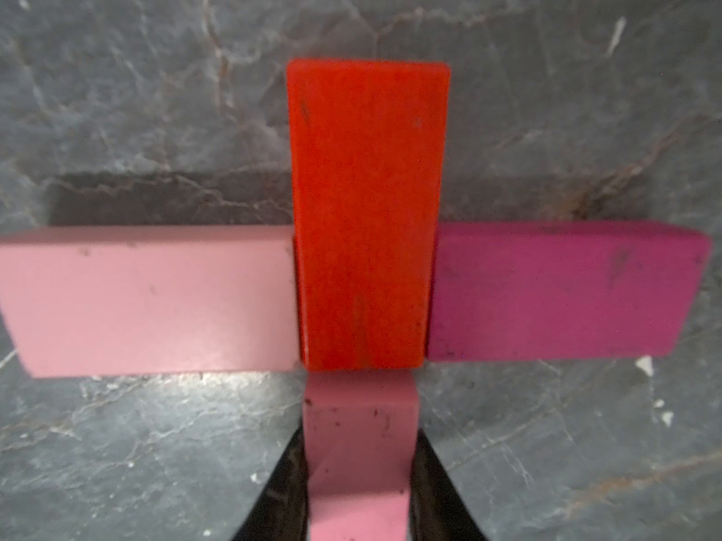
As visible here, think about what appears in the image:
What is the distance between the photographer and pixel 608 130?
0.231 feet

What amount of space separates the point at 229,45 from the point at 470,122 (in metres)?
0.05

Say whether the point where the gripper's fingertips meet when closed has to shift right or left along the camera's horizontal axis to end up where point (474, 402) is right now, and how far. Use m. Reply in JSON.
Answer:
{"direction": "right", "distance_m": 0.034}

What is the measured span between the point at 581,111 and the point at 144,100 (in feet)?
0.32

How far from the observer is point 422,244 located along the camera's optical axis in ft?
0.20

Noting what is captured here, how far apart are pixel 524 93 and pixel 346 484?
98 mm

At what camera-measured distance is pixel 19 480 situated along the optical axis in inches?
3.79

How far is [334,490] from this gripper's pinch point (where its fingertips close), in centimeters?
1.8

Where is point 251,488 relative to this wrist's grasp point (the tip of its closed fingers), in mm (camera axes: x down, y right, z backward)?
(17, -37, -6)

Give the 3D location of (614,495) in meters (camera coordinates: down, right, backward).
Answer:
(0.077, 0.093, -0.111)

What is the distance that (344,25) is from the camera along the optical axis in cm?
6.1

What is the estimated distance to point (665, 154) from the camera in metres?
0.07

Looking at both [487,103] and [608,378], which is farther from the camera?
[608,378]

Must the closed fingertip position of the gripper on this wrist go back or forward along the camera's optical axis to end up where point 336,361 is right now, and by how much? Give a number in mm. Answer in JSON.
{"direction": "back", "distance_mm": 27}

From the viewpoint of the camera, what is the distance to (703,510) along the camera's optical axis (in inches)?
4.57

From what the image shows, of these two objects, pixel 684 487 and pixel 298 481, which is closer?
pixel 298 481

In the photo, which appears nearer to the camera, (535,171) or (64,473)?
(535,171)

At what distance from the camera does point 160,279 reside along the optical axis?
61mm

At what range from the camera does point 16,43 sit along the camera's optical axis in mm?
61

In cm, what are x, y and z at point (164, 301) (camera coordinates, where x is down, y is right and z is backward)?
(0.6, -4.0, -6.3)

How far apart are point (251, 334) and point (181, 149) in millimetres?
41

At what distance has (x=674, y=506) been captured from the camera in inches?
4.50

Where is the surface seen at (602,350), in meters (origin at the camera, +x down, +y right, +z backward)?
(0.018, 0.058, -0.072)
